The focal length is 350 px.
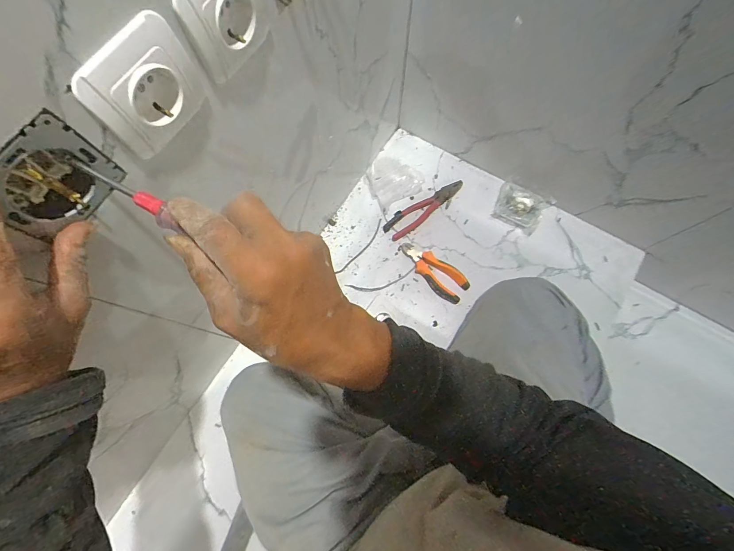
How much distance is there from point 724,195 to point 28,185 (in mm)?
742

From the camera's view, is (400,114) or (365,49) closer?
(365,49)

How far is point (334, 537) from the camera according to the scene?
443 mm

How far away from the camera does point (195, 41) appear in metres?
0.261

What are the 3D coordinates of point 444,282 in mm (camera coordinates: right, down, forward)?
(155, 14, 698)

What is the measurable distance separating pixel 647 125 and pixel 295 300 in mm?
606

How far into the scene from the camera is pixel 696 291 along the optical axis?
72.6cm

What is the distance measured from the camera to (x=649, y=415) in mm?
757

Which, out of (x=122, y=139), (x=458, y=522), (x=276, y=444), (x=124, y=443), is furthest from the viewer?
(x=124, y=443)

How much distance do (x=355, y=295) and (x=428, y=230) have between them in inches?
8.23

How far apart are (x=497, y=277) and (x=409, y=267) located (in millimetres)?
179

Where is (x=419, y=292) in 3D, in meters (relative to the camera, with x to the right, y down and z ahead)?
(0.105, 0.034, 0.701)

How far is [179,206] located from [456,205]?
0.633 m

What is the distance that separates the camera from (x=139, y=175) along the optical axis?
0.289 metres

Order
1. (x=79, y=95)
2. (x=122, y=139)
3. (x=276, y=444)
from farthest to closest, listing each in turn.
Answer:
1. (x=276, y=444)
2. (x=122, y=139)
3. (x=79, y=95)

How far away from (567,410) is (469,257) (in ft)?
1.476

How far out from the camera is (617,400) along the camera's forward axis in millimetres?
782

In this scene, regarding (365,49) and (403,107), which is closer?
(365,49)

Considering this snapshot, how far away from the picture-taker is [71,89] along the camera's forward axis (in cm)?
21.5

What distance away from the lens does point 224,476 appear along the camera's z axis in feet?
2.018

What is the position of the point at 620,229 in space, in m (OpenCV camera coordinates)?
(0.515, -0.094, 0.709)

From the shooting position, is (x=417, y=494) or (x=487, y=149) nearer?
(x=417, y=494)

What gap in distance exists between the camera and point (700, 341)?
0.769 meters
